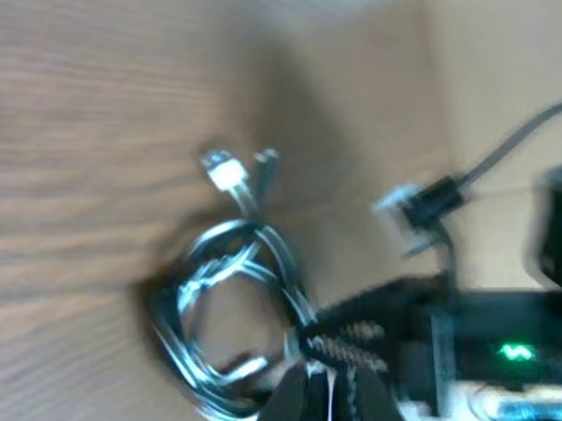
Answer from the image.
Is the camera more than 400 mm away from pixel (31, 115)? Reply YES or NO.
NO

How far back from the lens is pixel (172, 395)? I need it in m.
roughly 0.268 m

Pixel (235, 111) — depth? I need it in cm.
roughly 35.2 cm

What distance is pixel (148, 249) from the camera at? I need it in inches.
roughly 10.7 in

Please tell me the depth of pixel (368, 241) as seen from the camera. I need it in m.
roughly 0.495 m

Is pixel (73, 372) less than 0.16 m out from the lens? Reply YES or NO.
NO

